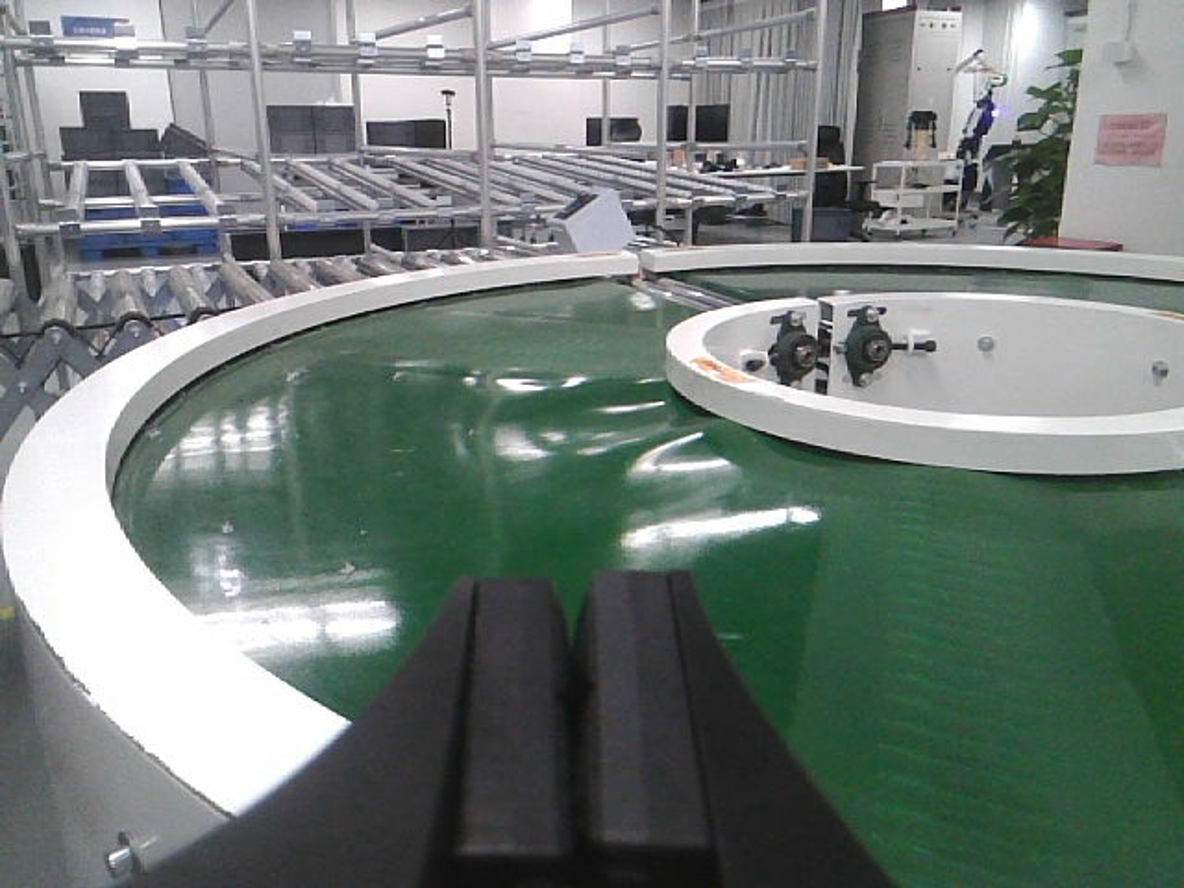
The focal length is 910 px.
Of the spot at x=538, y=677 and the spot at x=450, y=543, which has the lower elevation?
The spot at x=450, y=543.
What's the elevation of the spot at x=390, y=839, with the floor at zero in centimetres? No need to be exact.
20 centimeters.
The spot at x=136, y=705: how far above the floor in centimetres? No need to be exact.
3 centimeters.
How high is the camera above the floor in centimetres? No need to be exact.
26 centimeters.
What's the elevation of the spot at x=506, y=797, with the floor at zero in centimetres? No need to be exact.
20 centimeters.
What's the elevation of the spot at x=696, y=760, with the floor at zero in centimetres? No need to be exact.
20 centimeters.
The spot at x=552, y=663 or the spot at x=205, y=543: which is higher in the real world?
The spot at x=552, y=663.
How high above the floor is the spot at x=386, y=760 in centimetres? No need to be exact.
20 centimeters.
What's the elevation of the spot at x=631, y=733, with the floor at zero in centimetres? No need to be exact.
20 centimeters.
